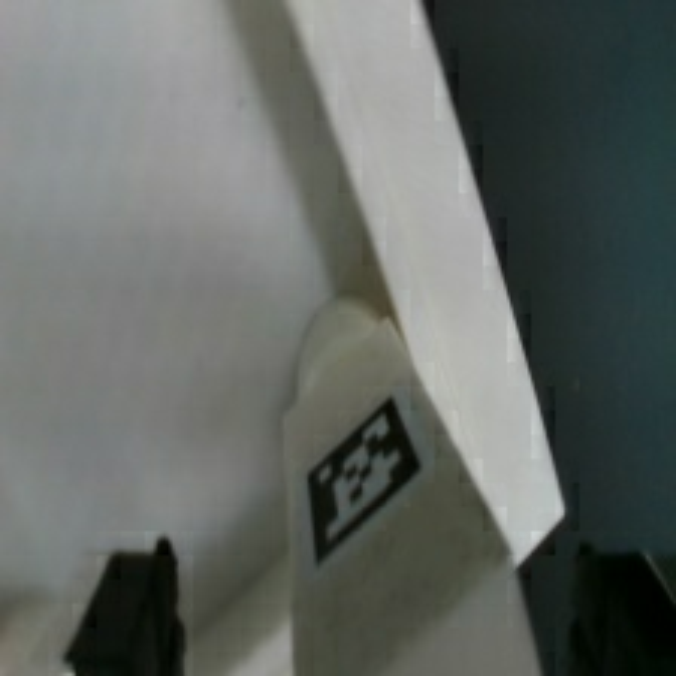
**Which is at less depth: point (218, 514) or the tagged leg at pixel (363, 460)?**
the tagged leg at pixel (363, 460)

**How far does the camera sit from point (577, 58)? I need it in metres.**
0.149 metres

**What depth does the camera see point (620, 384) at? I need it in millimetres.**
166 millimetres

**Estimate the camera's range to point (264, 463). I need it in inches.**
6.1 inches

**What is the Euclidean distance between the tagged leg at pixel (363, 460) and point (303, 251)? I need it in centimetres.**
6.3 centimetres

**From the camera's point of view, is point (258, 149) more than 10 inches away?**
no

